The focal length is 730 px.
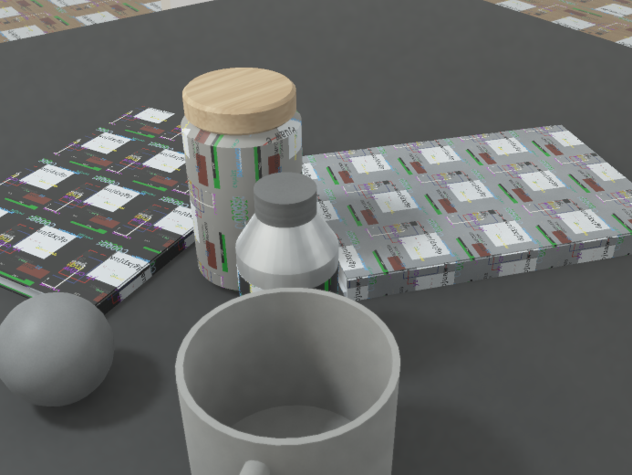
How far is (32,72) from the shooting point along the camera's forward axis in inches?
29.51

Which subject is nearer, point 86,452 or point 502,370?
point 86,452

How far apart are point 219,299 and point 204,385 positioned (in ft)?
0.409

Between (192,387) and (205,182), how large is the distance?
136mm

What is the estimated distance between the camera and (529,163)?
54.7 centimetres

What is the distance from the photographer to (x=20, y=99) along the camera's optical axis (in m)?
0.694

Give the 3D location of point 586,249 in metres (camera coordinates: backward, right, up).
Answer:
(-0.467, 0.175, -0.008)

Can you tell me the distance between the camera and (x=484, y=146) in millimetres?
571

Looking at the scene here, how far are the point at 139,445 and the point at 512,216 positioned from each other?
280 millimetres

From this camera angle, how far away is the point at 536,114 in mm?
661

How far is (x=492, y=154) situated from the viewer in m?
0.559

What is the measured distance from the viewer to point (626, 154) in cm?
59.6

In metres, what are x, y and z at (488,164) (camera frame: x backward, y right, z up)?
(-0.546, 0.130, 0.054)

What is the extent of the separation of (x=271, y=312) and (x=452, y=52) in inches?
21.50

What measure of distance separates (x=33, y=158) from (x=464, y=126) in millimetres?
365

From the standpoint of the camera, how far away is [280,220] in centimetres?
33.8

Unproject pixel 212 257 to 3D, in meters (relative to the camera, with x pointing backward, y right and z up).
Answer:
(-0.434, -0.061, -0.012)

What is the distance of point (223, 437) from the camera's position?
0.260 metres

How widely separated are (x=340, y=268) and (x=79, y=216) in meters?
0.188
